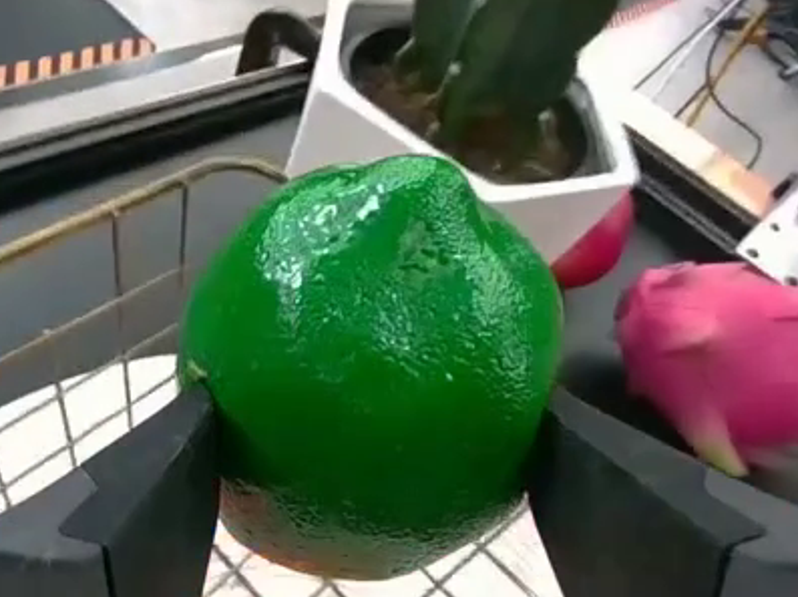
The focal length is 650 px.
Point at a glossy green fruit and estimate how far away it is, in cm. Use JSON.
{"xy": [372, 364], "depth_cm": 8.4}
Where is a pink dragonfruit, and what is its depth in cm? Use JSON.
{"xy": [750, 364], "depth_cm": 29.8}
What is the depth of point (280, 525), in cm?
9.6
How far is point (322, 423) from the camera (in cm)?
8.6
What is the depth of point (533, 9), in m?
0.205
